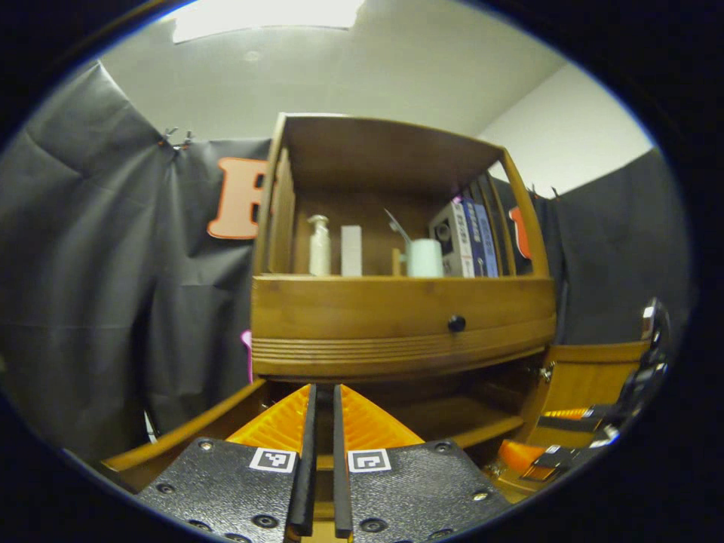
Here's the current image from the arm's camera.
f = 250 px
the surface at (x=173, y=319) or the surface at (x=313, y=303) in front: The surface at (x=313, y=303)
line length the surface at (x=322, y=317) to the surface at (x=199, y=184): 70 cm
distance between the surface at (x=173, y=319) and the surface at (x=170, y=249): 22 cm
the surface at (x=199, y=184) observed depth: 59 cm
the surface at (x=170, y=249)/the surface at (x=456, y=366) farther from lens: The surface at (x=170, y=249)
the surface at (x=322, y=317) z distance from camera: 22 cm
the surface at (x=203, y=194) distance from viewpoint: 59 cm
